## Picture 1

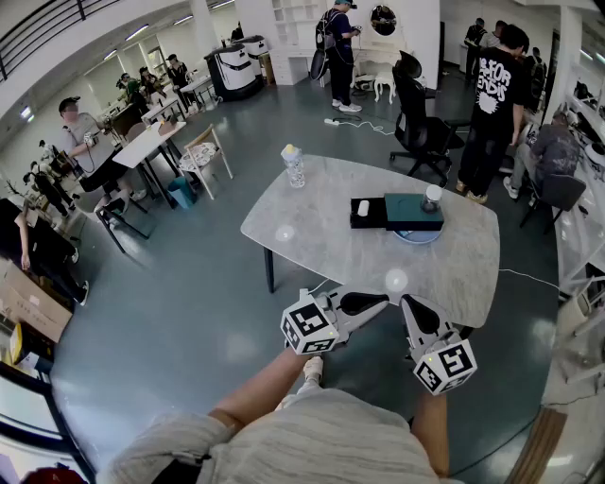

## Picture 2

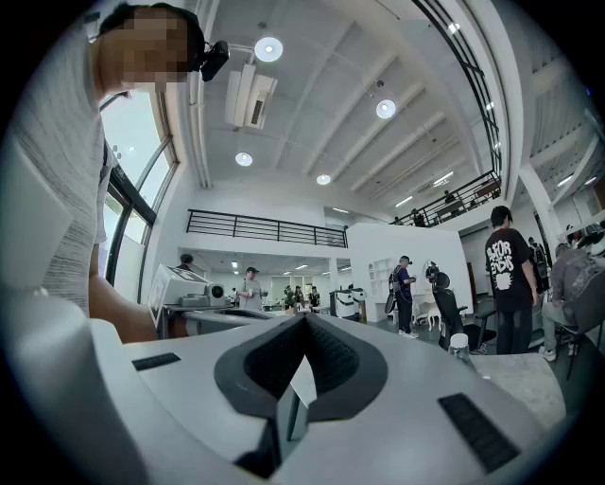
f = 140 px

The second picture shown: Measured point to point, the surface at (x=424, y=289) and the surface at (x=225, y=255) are 6.2 metres apart.
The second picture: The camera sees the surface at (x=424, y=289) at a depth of 3.0 metres.
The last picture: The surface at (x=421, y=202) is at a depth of 6.6 metres.
